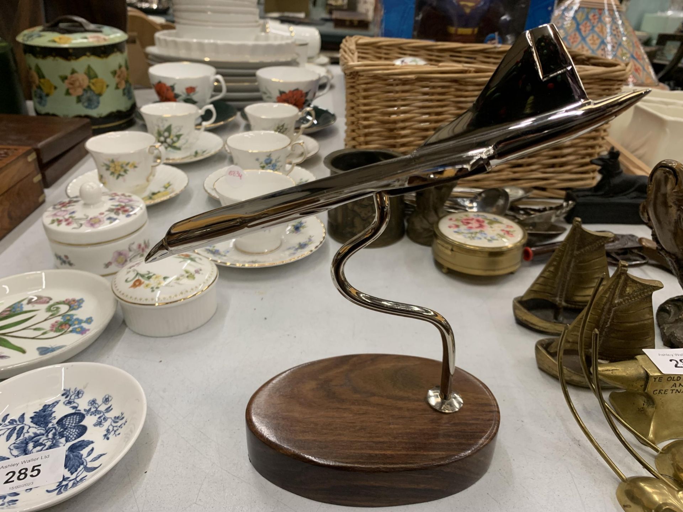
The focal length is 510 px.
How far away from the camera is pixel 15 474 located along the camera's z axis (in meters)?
0.42

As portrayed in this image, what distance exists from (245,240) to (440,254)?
0.90ft

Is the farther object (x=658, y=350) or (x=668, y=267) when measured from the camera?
(x=668, y=267)

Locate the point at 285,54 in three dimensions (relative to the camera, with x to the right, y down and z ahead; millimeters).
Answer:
(-140, -506, 1278)

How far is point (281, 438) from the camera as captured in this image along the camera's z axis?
17.1 inches

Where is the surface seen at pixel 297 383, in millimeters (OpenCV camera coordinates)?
(-42, 124, 495)

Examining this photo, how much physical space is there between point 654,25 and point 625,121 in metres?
1.51

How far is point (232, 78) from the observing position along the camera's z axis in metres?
1.27

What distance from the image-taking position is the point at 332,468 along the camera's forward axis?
16.4 inches

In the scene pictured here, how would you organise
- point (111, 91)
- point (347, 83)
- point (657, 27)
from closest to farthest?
point (347, 83)
point (111, 91)
point (657, 27)

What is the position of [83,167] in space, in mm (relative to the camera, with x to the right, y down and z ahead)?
(-517, -177, 1021)

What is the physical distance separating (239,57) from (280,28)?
50 centimetres

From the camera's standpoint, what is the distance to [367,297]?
0.44m

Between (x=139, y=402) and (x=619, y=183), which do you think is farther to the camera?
(x=619, y=183)

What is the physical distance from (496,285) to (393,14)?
2.89 ft

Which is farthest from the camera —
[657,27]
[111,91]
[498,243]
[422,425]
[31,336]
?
[657,27]

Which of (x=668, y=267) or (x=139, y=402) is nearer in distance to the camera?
(x=139, y=402)

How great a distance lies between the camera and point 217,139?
110cm

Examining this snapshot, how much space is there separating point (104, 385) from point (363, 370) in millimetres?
253

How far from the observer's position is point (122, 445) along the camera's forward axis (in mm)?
442

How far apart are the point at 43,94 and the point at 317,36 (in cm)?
97

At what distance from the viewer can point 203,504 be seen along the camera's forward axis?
42 centimetres

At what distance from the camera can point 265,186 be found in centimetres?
74
